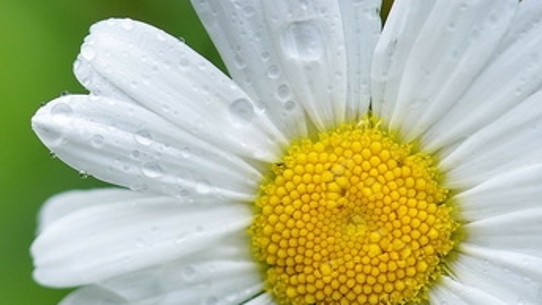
(1) how wide would u say the flower disc florets at x=353, y=225 is
I need it in centimeters.
Solution: 1.5
(2) Estimate the camera's range to the white petal at x=301, y=8. I need it in centimeters.
Solution: 13.4
